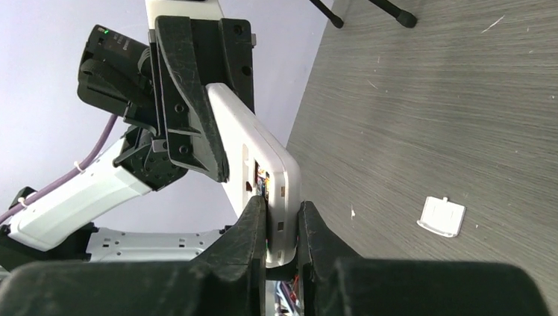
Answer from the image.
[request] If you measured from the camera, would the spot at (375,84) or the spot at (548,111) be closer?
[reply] The spot at (548,111).
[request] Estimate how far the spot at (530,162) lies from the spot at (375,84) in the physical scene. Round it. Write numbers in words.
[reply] Twenty-seven centimetres.
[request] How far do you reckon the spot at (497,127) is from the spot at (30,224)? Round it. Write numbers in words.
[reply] Fifty-two centimetres.
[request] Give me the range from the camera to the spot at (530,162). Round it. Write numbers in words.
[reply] Twenty-seven centimetres.
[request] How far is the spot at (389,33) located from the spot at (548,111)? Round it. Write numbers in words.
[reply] Twenty-eight centimetres.
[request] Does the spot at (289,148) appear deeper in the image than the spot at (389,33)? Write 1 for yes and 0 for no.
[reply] 1
